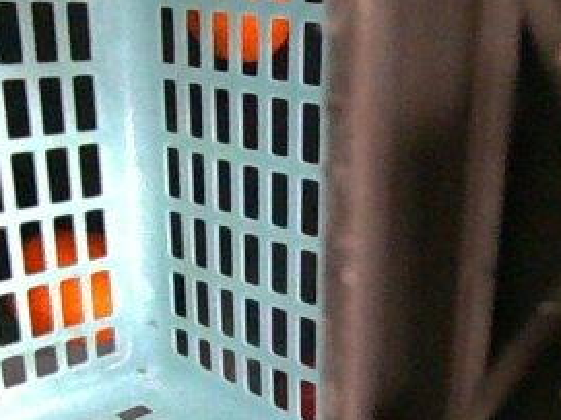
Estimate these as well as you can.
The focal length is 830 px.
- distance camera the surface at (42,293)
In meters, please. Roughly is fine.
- about 0.36 meters
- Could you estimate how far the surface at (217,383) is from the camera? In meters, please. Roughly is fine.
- about 0.37 meters
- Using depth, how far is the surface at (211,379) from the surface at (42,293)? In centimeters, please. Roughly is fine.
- about 8 centimeters
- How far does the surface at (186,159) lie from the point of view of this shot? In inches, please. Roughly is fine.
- about 14 inches
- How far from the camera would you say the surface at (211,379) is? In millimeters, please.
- about 371 millimeters
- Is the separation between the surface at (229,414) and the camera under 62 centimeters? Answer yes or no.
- yes
